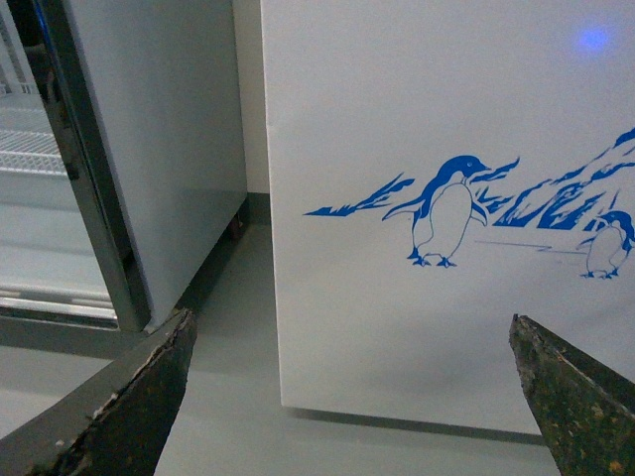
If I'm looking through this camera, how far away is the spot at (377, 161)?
34.8 cm.
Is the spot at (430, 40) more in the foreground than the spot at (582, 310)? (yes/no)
Yes.
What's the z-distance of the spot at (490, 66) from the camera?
29.9 cm.
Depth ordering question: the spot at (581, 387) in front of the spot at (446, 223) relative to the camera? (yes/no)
Yes.
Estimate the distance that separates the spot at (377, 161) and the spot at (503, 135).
10.4 cm.
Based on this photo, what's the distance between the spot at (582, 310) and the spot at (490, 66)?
26.9 cm.
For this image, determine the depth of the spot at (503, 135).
32.3 cm.
